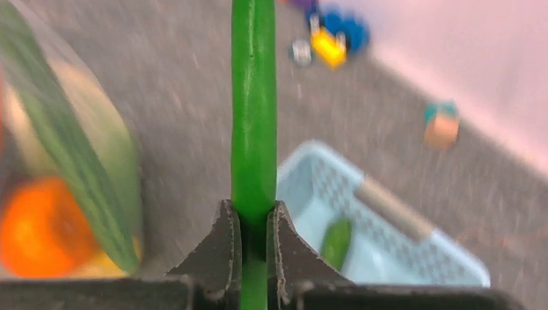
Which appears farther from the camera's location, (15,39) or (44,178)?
(44,178)

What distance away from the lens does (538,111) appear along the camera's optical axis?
478mm

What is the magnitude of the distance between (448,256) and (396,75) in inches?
11.38

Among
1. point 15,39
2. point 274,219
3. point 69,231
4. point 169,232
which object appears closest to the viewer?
point 274,219

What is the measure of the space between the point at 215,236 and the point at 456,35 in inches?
19.28

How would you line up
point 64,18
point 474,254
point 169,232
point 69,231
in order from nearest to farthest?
point 69,231 < point 169,232 < point 474,254 < point 64,18

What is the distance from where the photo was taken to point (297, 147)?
47.6 cm

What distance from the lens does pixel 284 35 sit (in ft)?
1.851

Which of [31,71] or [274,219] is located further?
[31,71]

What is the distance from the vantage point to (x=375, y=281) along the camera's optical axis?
0.405m

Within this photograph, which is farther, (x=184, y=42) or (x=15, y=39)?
(x=184, y=42)

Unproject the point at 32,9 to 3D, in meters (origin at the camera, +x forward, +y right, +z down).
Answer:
(0.531, -0.343, -0.208)

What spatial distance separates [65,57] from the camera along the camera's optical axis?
287mm

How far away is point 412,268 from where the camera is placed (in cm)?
39.9

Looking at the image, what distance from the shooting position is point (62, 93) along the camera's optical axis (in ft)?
0.868

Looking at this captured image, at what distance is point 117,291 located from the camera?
0.109ft

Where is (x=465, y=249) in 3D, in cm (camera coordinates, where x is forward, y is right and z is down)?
(43.8, 22.0, 10.9)

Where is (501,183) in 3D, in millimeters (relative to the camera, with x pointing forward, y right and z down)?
(488, 289, 36)

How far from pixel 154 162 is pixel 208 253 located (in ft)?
1.221

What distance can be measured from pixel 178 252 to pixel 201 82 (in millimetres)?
227

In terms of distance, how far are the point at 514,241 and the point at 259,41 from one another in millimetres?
464

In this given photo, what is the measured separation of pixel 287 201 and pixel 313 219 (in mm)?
44

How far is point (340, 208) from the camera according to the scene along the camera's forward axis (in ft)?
1.355
